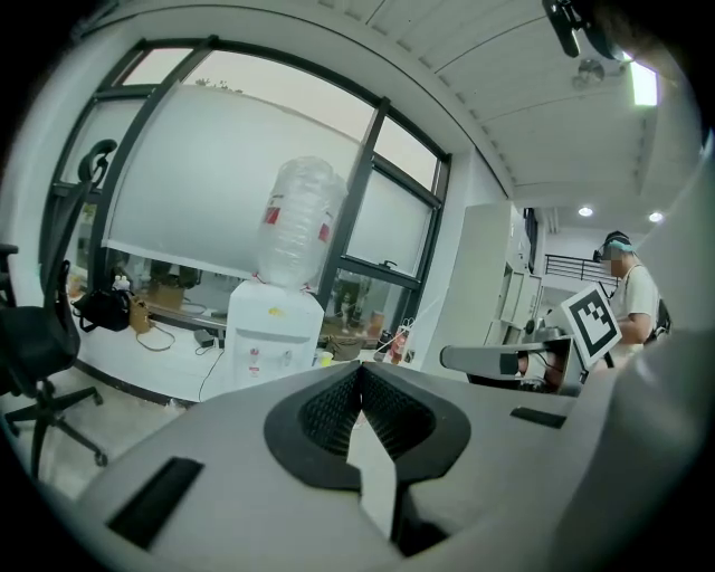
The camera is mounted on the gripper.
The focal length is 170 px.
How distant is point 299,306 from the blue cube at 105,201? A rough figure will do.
I can't find the blue cube in this picture.

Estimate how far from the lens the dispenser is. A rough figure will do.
51 centimetres

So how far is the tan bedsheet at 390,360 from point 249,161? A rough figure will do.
I can't find the tan bedsheet in this picture.

